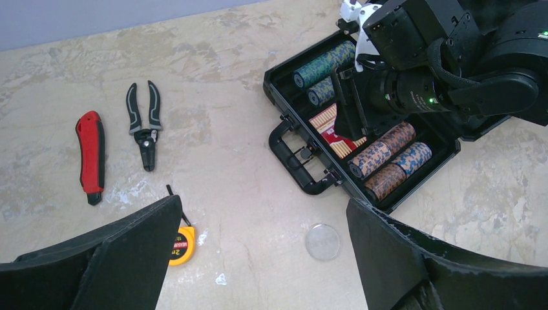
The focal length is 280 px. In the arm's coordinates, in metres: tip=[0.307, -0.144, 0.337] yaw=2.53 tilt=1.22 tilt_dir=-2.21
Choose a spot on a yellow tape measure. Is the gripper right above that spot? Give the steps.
Yellow tape measure: pixel (185, 239)
Going straight down, the gripper lands at: (255, 246)
Offset right in the image: about -0.107 m
Offset up in the image: about 0.007 m
Image right, in the arm's axes = (cos(yaw), sin(yaw)) = (cos(2.53), sin(2.53)) = (-0.819, 0.574)
Image up, in the arm's axes = (-sin(yaw), cos(yaw)) = (-0.574, -0.819)
Move = offset right * image right + offset up * image up = -0.107 * (-0.819, 0.574) + 0.007 * (-0.574, -0.819) = (0.084, -0.067) m
Target = tip + move = (0.307, -0.144) + (0.084, -0.067) = (0.391, -0.211) m
Length of the move = sqrt(0.084^2 + (-0.067)^2) = 0.107 m
Lined up (within 0.02 m)? 0.107 >= 0.02, so no
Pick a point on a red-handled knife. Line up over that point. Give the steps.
Red-handled knife: pixel (90, 132)
Going straight down, the gripper lands at: (255, 246)
Offset right in the image: about -0.285 m
Offset up in the image: about 0.176 m
Image right, in the arm's axes = (cos(yaw), sin(yaw)) = (cos(2.53), sin(2.53)) = (-0.819, 0.574)
Image up, in the arm's axes = (-sin(yaw), cos(yaw)) = (-0.574, -0.819)
Move = offset right * image right + offset up * image up = -0.285 * (-0.819, 0.574) + 0.176 * (-0.574, -0.819) = (0.132, -0.308) m
Target = tip + move = (0.307, -0.144) + (0.132, -0.308) = (0.439, -0.452) m
Length of the move = sqrt(0.132^2 + (-0.308)^2) = 0.335 m
Lined up before the move (within 0.02 m)? 0.335 >= 0.02, so no
